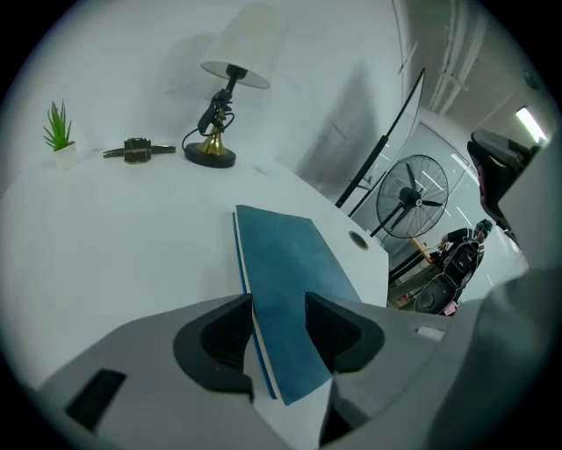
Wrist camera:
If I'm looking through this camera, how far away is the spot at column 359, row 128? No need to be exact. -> It's roughly 862 millimeters from the lens.
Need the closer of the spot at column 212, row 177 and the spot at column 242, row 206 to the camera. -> the spot at column 242, row 206
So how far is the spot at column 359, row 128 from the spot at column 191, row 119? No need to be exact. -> It comes to 1194 millimeters.
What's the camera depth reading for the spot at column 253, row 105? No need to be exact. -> Somewhere near 342 millimeters.
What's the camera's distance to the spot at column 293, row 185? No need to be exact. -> I'd say 402 millimeters.
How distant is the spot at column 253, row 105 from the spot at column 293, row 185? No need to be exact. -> That's roughly 302 millimeters.
